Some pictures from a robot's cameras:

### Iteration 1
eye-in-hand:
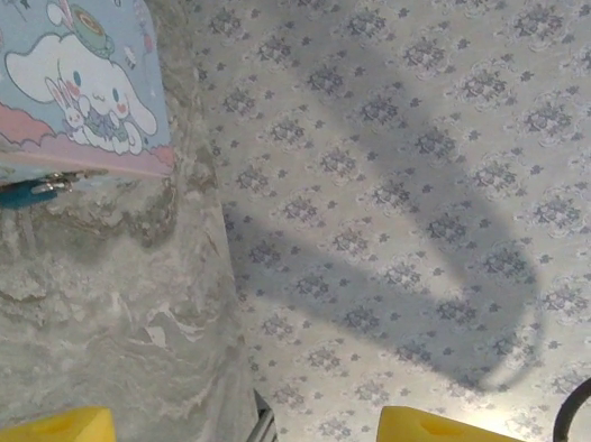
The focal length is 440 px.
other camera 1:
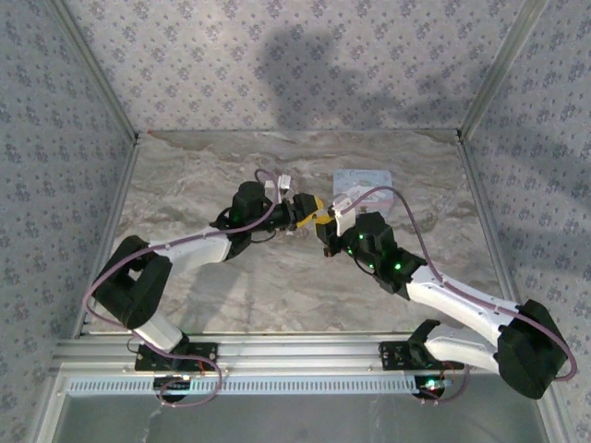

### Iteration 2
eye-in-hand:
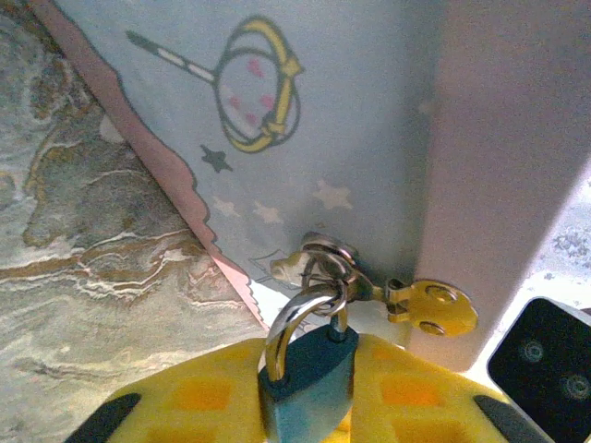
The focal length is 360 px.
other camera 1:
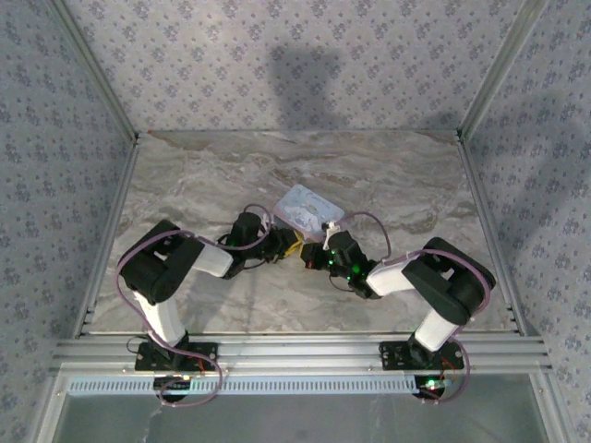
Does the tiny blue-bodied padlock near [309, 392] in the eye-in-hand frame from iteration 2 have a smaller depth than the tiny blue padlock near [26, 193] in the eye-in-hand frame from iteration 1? Yes
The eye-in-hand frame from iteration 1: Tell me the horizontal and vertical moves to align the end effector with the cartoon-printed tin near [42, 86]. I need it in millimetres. left 97 and up 59
